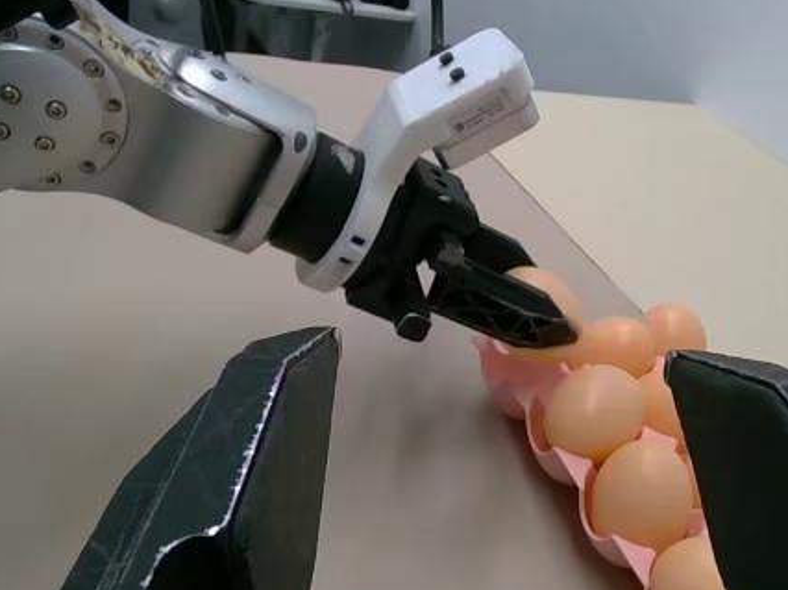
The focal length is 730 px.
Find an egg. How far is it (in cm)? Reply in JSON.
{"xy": [594, 417], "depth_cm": 29.9}
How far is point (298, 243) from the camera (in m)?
0.267
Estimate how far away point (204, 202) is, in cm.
24.8
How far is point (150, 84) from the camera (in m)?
0.223
